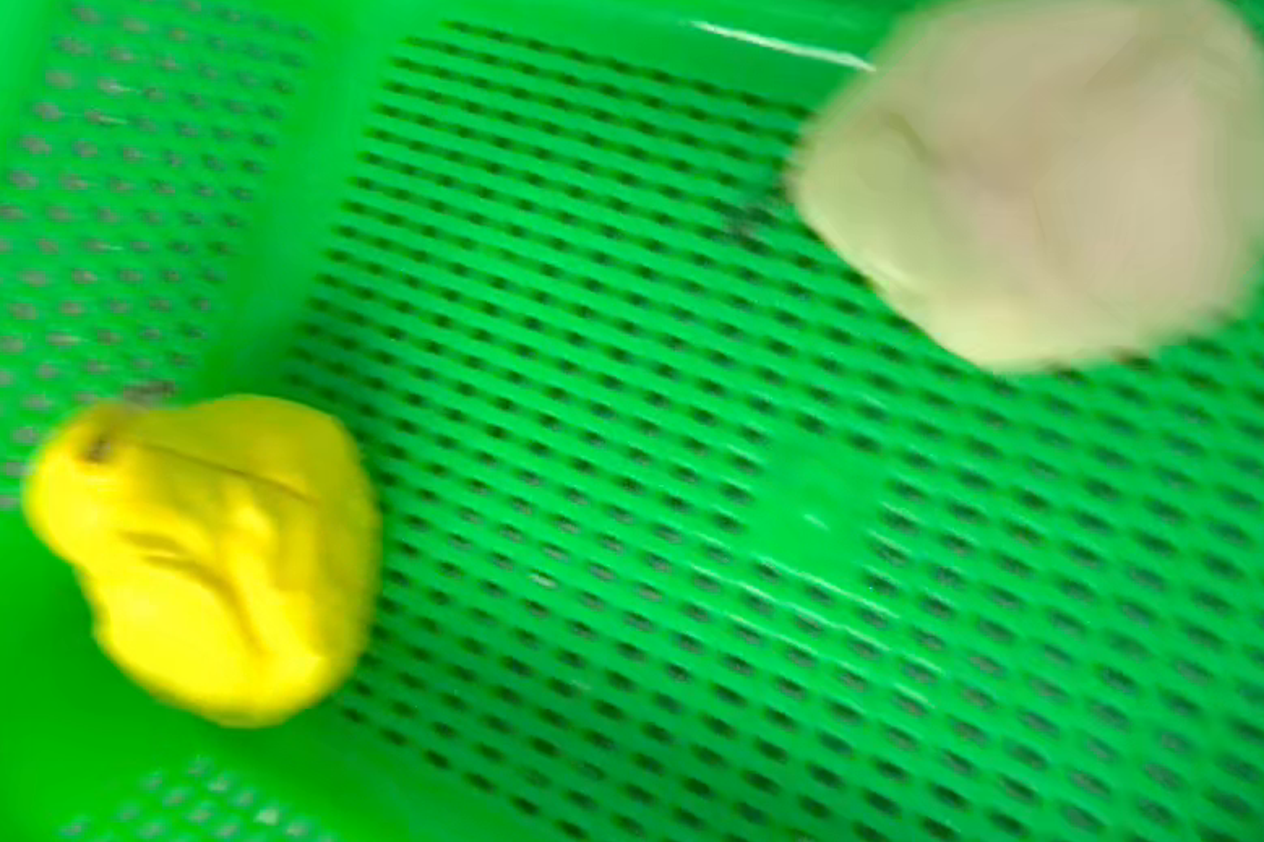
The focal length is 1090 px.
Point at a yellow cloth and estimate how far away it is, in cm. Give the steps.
Position in the image: (213, 519)
Endpoints: (194, 408), (215, 720)
Size in pixels = √((215 - 194)² + (720 - 408)²) = 313 px
True size ≈ 6.5 cm
Distance from the camera = focal length · true size / size in pixels = 1090 · 6.5 / 313 = 22.6 cm
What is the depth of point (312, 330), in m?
0.292
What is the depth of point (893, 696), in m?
0.234
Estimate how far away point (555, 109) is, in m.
0.282
